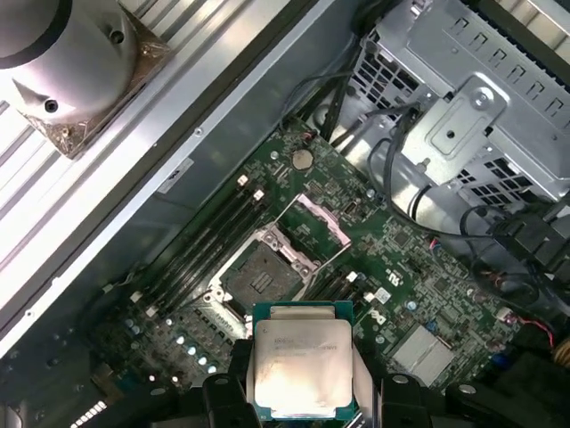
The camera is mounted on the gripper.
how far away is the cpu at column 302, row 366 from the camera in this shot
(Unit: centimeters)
approximately 15.3 centimeters

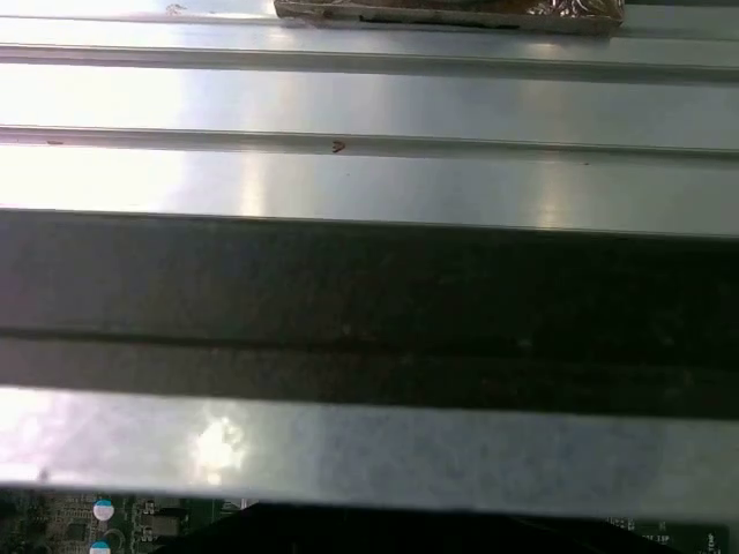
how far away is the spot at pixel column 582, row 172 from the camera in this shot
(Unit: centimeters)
approximately 21.3 centimeters

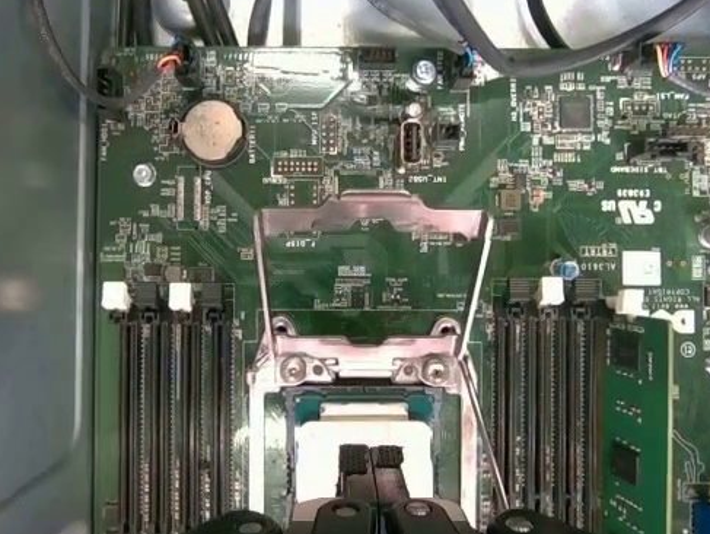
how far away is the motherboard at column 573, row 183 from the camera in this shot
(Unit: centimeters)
approximately 19.7 centimeters

